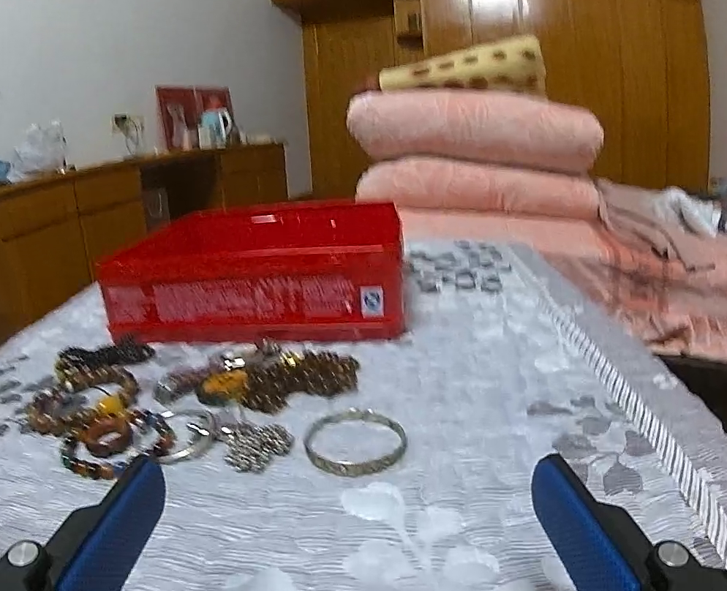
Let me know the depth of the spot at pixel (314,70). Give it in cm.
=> I'd estimate 395.6 cm.
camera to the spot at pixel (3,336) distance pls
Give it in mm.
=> 1386 mm.
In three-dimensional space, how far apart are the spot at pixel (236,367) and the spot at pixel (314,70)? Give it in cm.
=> Roughly 431.6 cm in a straight line.
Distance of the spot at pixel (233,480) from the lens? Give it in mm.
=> Roughly 184 mm from the viewpoint.
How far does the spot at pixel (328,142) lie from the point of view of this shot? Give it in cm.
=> Around 413.7 cm.
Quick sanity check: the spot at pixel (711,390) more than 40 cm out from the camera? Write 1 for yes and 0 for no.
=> 1
